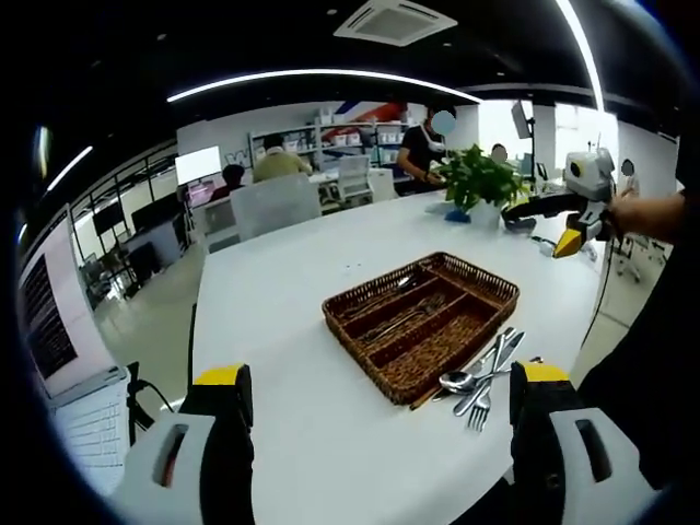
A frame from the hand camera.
**Question:** Please determine how far apart the point at x=497, y=224 and the white table at x=284, y=284 are. Give it in m.
**Answer:** 0.84 metres

**Question:** What is the distance between the camera and the white table at x=284, y=284 in m?
**Answer:** 0.62 metres

**Question:** Does the point at x=270, y=271 appear closer to the camera than the point at x=503, y=140 in this picture?
**Answer:** Yes

**Question:** How far off is the point at x=335, y=129 from whoever took this picture in m?
**Answer:** 4.37 metres

**Question:** How much more depth does the point at x=497, y=224 have than the point at x=364, y=428 in m?
**Answer:** 0.59 metres

